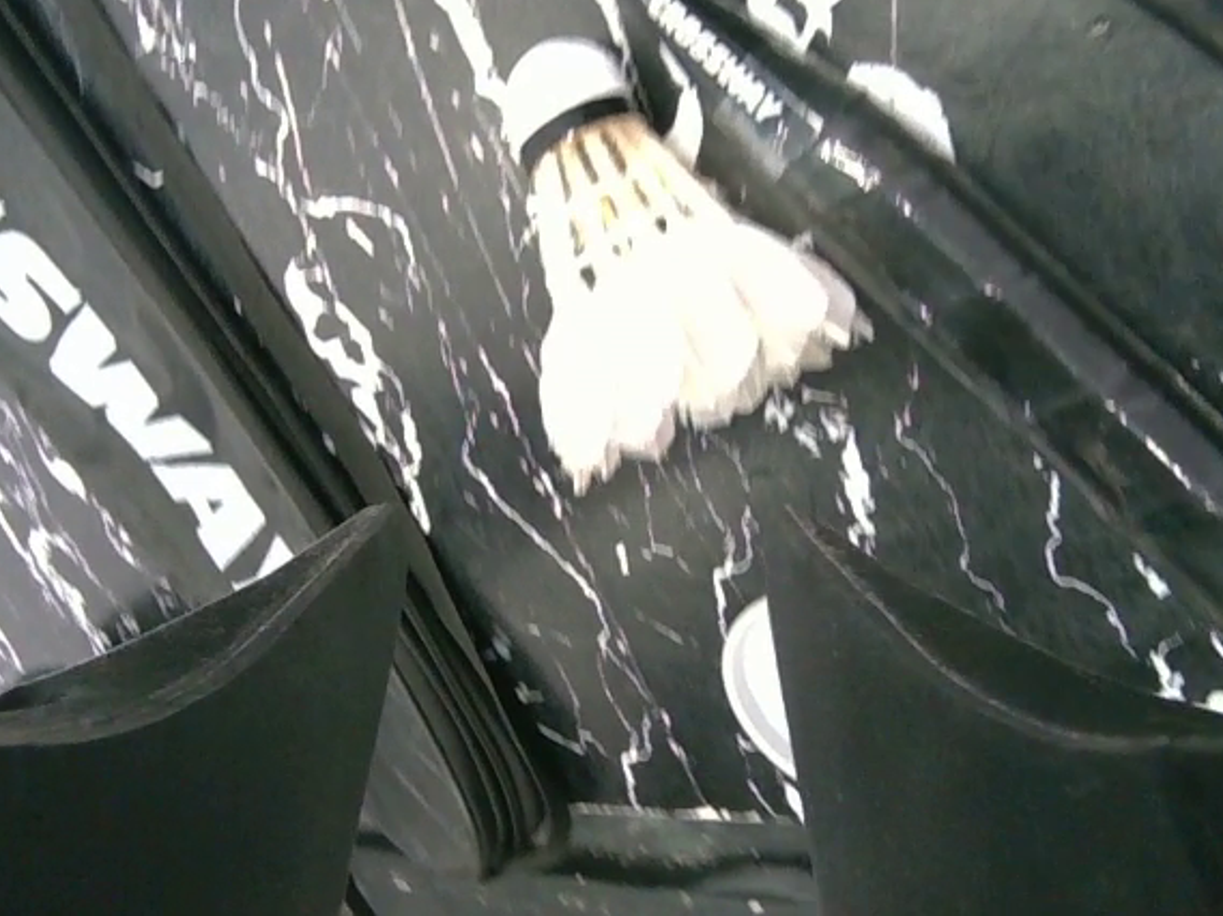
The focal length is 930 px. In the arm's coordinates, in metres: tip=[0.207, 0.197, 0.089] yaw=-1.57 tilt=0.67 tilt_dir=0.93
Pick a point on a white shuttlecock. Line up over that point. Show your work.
White shuttlecock: pixel (703, 308)
Going straight down, the gripper lands at: (771, 365)
Error right in the image ≈ 0.005 m (measured parallel to the ground, though from here the point appears left of the landing spot)
Error up in the image ≈ 0.031 m
Image right, in the arm's axes = (cos(yaw), sin(yaw)) = (cos(-1.57), sin(-1.57)) = (0.001, -1.000)
Image up, in the arm's axes = (-sin(yaw), cos(yaw)) = (1.000, 0.001)
Move = error right × image right + error up × image up = 0.005 × (0.001, -1.000) + 0.031 × (1.000, 0.001) = (0.031, -0.005) m
Goal = tip + move = (0.207, 0.197) + (0.031, -0.005) = (0.238, 0.192) m
Length of the move = √(0.031² + (-0.005)²) = 0.031 m
Lined up before the move (within 0.02 m)? 0.031 ≥ 0.02, so no
